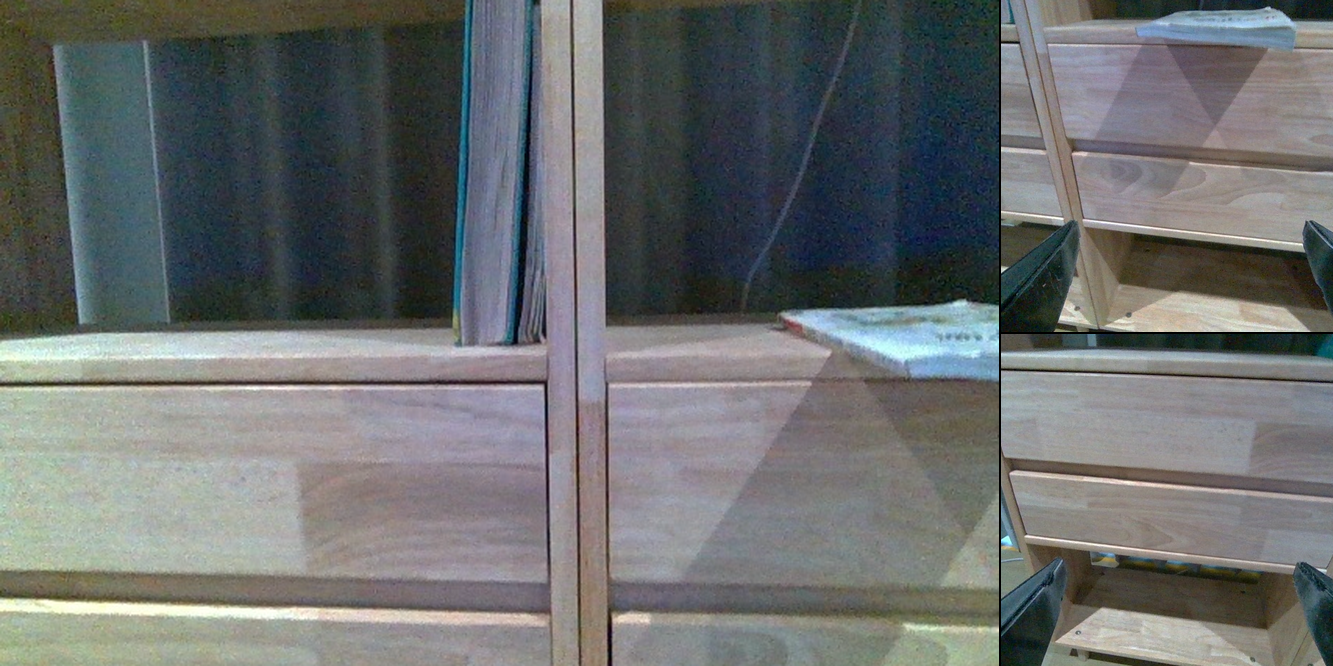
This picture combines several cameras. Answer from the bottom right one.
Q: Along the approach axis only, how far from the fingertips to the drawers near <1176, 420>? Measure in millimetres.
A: 319 mm
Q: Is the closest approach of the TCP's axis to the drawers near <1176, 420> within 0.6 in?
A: no
